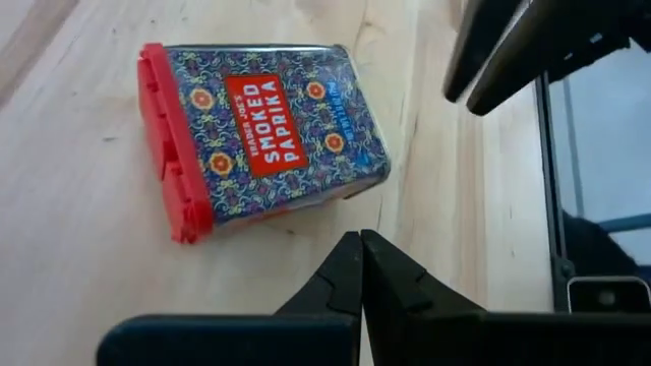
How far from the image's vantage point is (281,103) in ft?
0.39

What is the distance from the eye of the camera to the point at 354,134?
130 mm

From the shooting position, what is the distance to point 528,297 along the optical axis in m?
0.22

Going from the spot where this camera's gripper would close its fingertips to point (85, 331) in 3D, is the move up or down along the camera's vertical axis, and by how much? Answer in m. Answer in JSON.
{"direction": "down", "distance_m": 0.031}

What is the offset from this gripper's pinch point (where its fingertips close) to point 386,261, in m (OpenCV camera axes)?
(0.004, -0.001, -0.029)

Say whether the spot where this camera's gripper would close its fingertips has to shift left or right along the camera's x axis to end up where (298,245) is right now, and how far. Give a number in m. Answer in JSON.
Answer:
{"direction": "left", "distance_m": 0.024}

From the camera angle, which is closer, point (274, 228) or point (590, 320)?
point (590, 320)

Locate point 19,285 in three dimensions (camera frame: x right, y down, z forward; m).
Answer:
(-0.101, 0.032, 0.107)

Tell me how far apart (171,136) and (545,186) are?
280 mm

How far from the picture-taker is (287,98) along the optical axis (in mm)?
121

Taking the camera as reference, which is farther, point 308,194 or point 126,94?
point 126,94

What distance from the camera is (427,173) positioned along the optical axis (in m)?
0.21

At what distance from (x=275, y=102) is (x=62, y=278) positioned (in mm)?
95

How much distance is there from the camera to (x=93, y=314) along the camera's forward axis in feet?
0.37

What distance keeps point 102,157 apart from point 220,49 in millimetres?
64

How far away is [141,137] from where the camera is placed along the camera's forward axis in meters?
0.14

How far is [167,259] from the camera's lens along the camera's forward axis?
0.13 metres

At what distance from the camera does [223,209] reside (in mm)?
100

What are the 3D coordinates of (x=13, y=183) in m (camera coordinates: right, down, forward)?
(-0.109, -0.001, 0.113)

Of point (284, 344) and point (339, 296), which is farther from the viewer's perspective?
point (339, 296)

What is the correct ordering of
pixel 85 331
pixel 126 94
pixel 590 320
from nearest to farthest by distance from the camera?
1. pixel 590 320
2. pixel 85 331
3. pixel 126 94

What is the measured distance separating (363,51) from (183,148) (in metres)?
0.15

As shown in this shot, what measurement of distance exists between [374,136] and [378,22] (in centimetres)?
13.4

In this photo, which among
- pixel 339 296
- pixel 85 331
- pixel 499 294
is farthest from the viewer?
pixel 499 294

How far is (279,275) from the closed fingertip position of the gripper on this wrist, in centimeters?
5.3

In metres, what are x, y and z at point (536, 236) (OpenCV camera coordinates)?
(0.154, 0.037, 0.242)
